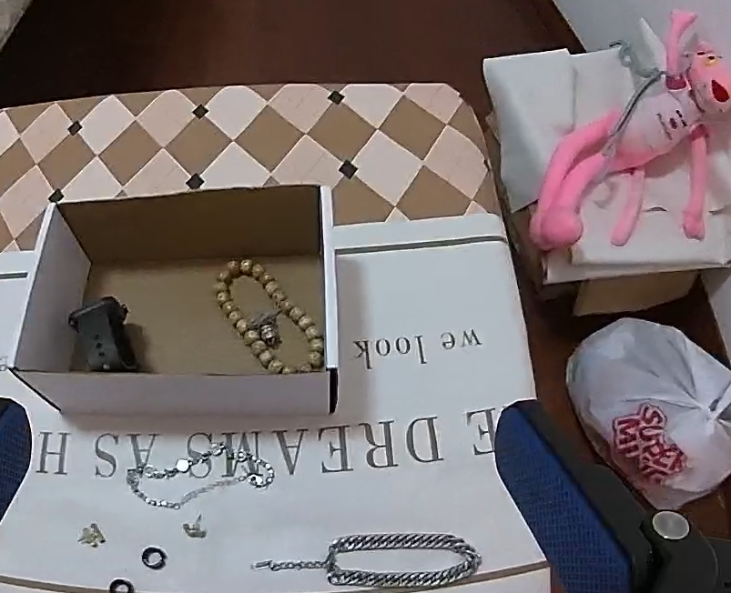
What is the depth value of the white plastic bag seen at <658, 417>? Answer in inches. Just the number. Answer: 24.7
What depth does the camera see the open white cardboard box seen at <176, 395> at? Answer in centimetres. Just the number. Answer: 29.1
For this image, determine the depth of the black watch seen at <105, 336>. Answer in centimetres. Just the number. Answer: 28.5
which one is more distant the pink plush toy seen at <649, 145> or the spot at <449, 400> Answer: pink plush toy seen at <649, 145>
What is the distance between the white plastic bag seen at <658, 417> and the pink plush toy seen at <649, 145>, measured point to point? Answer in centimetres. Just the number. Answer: 39.2
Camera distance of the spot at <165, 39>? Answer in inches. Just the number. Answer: 48.2
